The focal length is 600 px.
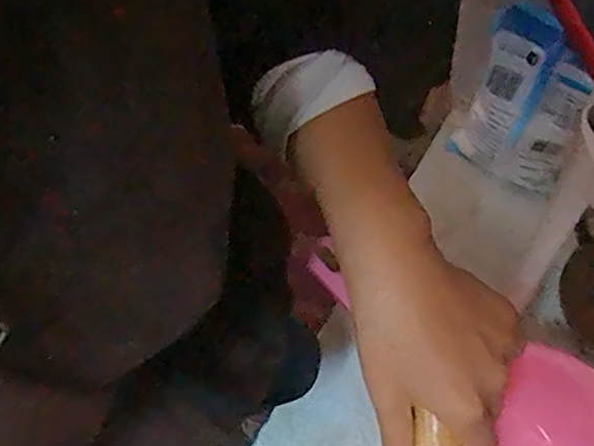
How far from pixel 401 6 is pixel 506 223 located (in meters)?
0.209

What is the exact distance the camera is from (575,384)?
0.367m

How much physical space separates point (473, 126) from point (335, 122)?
0.824 ft

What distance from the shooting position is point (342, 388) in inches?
18.37

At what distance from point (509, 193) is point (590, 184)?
1.029 ft

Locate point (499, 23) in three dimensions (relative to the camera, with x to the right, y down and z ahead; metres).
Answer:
(0.152, -0.148, 0.445)

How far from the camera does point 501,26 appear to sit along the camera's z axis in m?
0.445

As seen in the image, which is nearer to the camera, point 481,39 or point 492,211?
point 481,39

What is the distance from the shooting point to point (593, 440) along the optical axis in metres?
0.366

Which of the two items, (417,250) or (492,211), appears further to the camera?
(492,211)

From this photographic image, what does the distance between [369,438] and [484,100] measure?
0.932 feet

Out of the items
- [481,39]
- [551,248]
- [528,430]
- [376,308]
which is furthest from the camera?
[551,248]

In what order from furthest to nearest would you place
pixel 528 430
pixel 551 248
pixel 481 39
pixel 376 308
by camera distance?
1. pixel 551 248
2. pixel 481 39
3. pixel 528 430
4. pixel 376 308

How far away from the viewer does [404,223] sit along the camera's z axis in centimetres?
27.9

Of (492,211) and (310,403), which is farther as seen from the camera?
(492,211)

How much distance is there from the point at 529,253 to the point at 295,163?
315mm

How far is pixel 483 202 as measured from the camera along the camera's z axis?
541 mm

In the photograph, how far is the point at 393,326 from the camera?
0.270 m

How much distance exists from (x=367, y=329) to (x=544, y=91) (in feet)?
0.879

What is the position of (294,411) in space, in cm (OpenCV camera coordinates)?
(-0.1, 15.1, 47.0)

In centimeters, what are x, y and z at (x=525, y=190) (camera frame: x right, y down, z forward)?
(20.1, -2.9, 50.7)

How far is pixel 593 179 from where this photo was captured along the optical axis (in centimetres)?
21.3

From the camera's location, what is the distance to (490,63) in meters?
0.459
